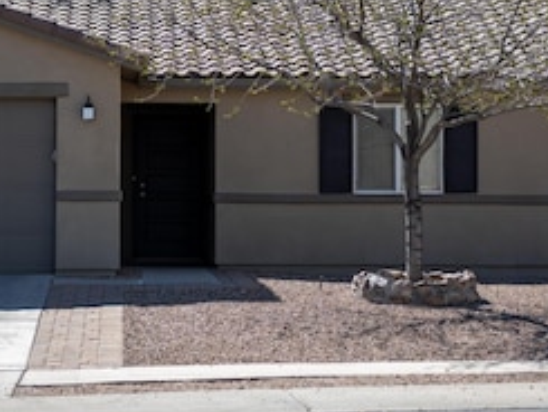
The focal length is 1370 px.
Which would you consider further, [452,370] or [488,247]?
[488,247]

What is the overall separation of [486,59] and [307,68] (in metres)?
2.66

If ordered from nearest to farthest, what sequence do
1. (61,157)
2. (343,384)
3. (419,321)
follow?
1. (343,384)
2. (419,321)
3. (61,157)

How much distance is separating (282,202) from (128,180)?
7.79 ft

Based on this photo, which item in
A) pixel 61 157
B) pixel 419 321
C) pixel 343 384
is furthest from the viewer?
pixel 61 157

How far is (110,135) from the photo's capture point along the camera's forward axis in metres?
17.5

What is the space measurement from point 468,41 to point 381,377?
20.5 feet

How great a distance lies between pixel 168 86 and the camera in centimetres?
1855

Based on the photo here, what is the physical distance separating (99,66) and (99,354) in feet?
18.3

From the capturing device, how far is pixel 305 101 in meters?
18.8

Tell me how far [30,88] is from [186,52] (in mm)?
2511

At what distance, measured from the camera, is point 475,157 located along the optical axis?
1946 centimetres

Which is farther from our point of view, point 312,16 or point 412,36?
point 312,16

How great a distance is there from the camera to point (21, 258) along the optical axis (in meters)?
17.6

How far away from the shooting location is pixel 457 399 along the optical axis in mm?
11435

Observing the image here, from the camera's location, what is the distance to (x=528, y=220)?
64.2 feet

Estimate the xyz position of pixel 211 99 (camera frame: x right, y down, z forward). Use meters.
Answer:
(-0.82, -1.40, 17.98)

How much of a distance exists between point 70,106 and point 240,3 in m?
3.28

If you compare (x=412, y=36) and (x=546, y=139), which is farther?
(x=546, y=139)

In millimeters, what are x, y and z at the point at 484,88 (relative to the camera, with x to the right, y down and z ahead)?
(2387, -1341, 15710)

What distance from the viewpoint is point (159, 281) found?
17.6 metres

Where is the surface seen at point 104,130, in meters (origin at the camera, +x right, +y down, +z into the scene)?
(-2.18, -0.96, 17.48)

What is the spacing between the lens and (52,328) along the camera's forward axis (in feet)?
46.8
